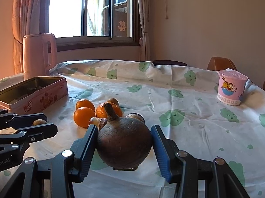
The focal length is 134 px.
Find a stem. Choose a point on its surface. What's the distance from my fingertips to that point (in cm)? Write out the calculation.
Where the fingertips would meet: pixel (124, 129), depth ≈ 12.9 cm
Stem: pixel (124, 145), depth ≈ 9.0 cm
Ahead = object depth - fingertip depth = 9.0 - 12.9 = -3.9 cm
Right of the fingertips ≈ 0.0 cm
Down from the fingertips ≈ 0.1 cm
Total distance = √(ahead² + right² + down²) = √((-3.9)² + 0.0² + 0.1²) = 3.9 cm
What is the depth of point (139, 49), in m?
2.420
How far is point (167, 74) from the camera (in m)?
0.437
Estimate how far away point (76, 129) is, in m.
0.212
